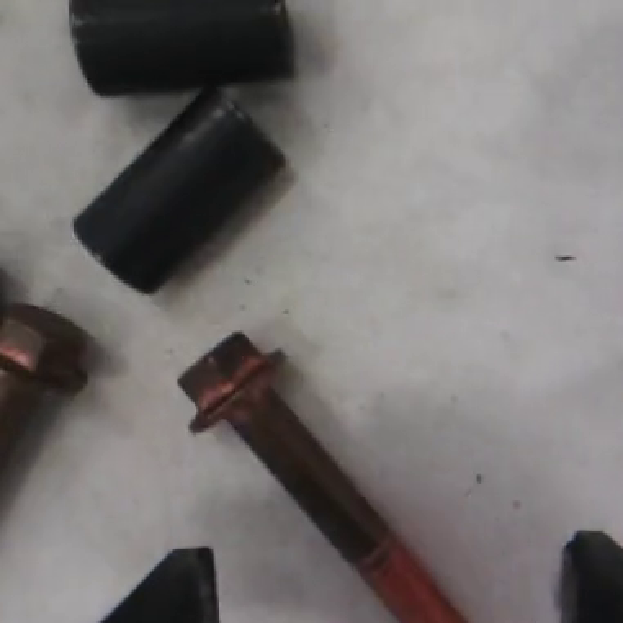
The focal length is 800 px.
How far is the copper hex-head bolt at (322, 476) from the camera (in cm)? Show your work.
Real span: about 6.2 cm
Opposite edges: (201, 359), (447, 598)
Span in pixels = sqrt((447 - 201)^2 + (598 - 359)^2) = 343 px
Distance from the camera = focal length * real span / span in pixels = 800 * 6.2 / 343 = 14.5 cm
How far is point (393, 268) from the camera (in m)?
0.150
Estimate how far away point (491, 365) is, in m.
0.151
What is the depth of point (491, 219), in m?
0.150
